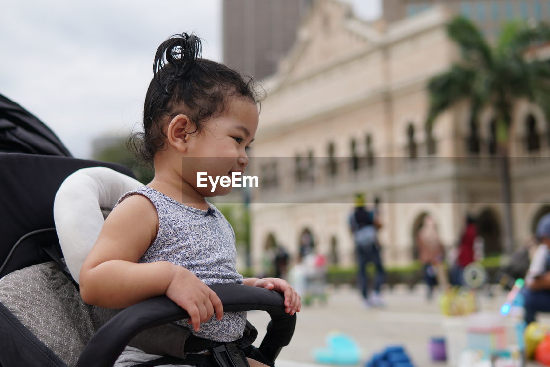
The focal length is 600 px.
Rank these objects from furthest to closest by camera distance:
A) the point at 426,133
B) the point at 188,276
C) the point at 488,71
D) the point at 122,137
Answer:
the point at 426,133 > the point at 488,71 > the point at 122,137 > the point at 188,276

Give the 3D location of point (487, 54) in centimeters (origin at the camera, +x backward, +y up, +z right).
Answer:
(-2037, 437, 721)

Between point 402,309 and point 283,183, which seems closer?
point 402,309

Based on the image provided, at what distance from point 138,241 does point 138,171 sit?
2.59 feet

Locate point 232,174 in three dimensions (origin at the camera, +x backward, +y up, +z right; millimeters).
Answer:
(-1485, 21, -105)

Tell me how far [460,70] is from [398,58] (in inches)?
261

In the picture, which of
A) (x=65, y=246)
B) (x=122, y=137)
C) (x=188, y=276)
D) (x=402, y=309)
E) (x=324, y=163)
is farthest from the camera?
(x=324, y=163)

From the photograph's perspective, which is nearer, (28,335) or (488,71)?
(28,335)

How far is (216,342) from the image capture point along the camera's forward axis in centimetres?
138

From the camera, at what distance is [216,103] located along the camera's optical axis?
1441mm

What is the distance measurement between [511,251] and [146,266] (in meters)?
21.9

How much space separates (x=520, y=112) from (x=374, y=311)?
1915cm

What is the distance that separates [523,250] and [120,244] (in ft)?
22.8

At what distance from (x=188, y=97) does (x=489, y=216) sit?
2770 centimetres

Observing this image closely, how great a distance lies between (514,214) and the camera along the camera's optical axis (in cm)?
2484

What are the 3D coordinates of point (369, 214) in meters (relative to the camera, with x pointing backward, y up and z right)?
(-8.78, -0.45, 1.37)

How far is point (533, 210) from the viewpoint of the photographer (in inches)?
965

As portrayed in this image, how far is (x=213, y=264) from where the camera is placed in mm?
1433

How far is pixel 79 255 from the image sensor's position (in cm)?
145

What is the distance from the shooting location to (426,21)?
26.0 m

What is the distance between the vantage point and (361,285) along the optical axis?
9265 millimetres

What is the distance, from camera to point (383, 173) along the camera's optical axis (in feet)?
91.9

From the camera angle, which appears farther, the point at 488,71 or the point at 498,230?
the point at 498,230
